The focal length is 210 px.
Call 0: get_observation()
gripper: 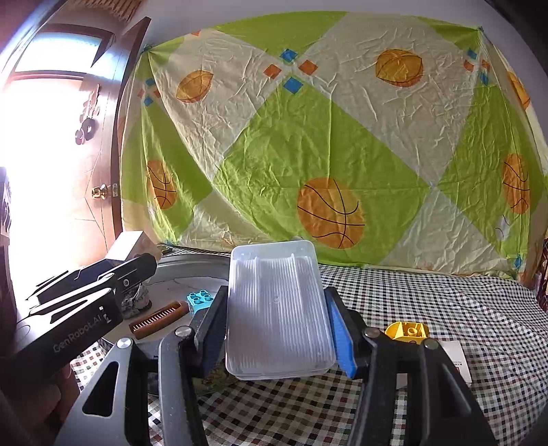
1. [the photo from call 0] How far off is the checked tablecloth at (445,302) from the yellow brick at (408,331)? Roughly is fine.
roughly 20 cm
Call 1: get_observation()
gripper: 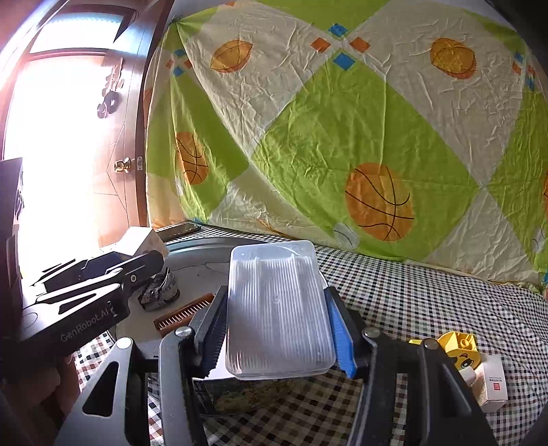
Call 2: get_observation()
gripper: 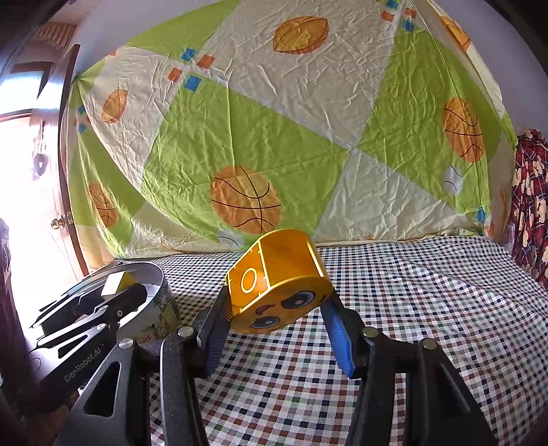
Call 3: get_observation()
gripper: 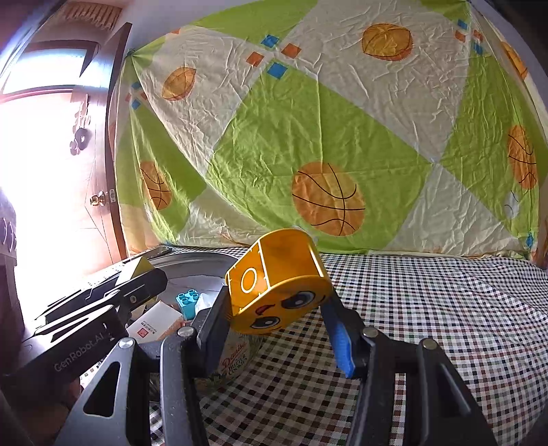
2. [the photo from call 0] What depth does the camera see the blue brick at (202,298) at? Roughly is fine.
roughly 26 cm
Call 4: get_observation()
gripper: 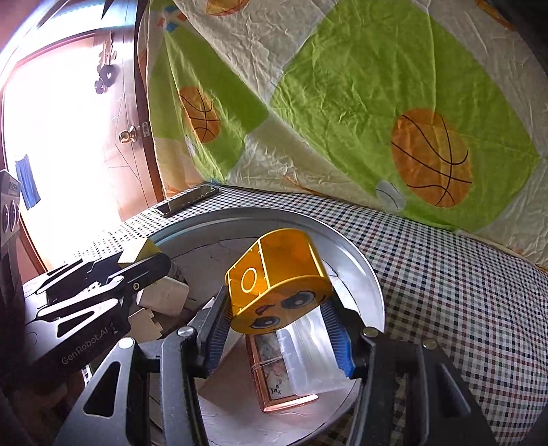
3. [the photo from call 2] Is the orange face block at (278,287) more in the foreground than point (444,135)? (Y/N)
Y
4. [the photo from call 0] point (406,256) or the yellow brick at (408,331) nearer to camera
the yellow brick at (408,331)
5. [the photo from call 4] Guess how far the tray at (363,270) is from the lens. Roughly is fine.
roughly 18 cm
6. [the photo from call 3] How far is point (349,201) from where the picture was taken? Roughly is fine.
roughly 41 cm
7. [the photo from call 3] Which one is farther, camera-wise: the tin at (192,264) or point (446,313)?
the tin at (192,264)
